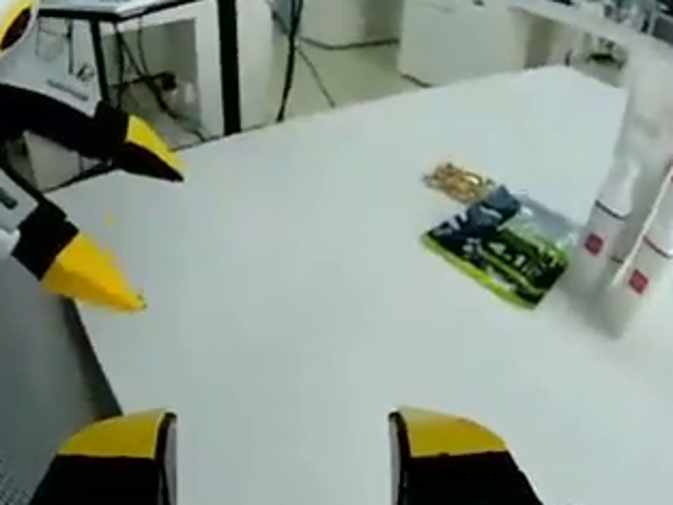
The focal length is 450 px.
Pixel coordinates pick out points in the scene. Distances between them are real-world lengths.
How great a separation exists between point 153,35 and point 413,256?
6.824ft

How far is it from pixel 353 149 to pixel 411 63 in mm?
2801

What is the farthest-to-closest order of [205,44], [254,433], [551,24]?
1. [551,24]
2. [205,44]
3. [254,433]

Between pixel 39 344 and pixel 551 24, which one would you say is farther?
pixel 551 24

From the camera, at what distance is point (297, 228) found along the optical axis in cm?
38.0

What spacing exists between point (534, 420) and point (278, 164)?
1.121ft

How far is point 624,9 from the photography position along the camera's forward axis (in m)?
3.957

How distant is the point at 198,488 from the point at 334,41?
12.584ft

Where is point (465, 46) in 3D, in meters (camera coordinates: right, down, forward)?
(0.862, -1.300, 2.634)

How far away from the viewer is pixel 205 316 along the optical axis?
29.5 centimetres

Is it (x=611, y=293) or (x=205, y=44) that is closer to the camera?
(x=611, y=293)

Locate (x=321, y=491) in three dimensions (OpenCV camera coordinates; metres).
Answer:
(-0.005, 0.123, 0.211)

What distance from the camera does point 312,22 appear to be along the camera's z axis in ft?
11.526

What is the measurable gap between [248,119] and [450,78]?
1477 millimetres

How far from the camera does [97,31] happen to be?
1.246 m

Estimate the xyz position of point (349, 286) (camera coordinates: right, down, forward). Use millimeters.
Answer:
(10, 25, 332)

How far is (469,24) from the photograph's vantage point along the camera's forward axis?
2.537 m

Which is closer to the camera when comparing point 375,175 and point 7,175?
point 7,175

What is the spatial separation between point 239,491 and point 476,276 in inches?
9.23

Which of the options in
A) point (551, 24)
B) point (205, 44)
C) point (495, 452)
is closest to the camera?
point (495, 452)

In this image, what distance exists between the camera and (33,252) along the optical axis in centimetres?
15.8

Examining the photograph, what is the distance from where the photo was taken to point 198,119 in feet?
6.345

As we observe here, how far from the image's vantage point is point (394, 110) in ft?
1.987
